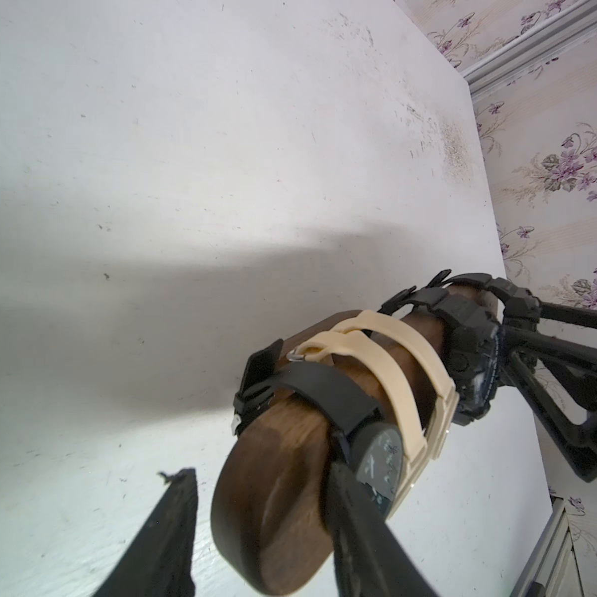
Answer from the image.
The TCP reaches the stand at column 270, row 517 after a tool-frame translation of 0.001 m to the right, 0.003 m down and 0.007 m back.
